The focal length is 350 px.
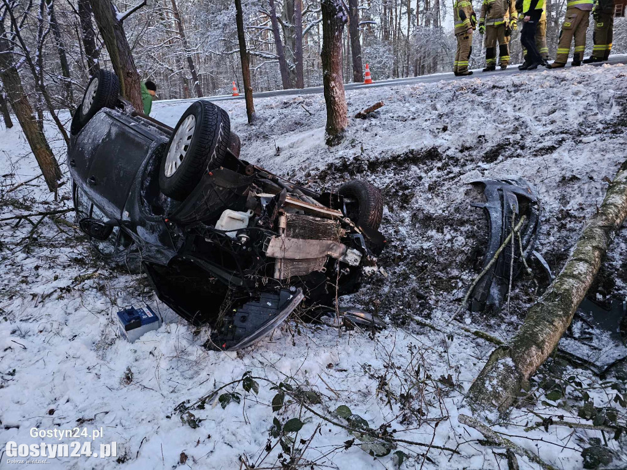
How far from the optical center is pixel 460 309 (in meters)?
3.50

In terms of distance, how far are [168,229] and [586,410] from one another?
10.2ft

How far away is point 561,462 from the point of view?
5.80 feet

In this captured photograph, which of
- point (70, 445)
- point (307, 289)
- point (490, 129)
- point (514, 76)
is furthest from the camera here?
point (514, 76)

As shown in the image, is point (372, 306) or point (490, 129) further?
point (490, 129)

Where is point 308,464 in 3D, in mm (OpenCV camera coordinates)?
(-24, 1205, 1839)

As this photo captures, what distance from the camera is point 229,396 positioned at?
2311 millimetres

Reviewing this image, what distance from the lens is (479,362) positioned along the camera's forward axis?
2.90 metres

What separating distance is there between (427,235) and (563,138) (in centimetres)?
218

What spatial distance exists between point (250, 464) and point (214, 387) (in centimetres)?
68

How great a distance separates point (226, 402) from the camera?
2270 mm

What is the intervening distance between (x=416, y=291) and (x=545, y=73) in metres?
4.72

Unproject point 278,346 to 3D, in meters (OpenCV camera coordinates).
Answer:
(-0.30, 0.95, 3.00)

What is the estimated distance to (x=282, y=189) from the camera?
2994 mm

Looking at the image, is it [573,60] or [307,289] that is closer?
[307,289]

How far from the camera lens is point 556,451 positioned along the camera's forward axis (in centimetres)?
182

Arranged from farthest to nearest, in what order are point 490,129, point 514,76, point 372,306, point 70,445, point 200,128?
point 514,76 → point 490,129 → point 372,306 → point 200,128 → point 70,445

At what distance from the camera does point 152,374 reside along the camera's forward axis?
2.61 meters

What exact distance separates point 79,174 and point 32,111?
4626 mm

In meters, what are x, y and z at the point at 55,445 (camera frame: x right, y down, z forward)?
(-1.49, 1.21, 2.03)

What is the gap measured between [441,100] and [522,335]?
4.85m

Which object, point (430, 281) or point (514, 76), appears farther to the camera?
point (514, 76)

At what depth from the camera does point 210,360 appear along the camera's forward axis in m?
2.71
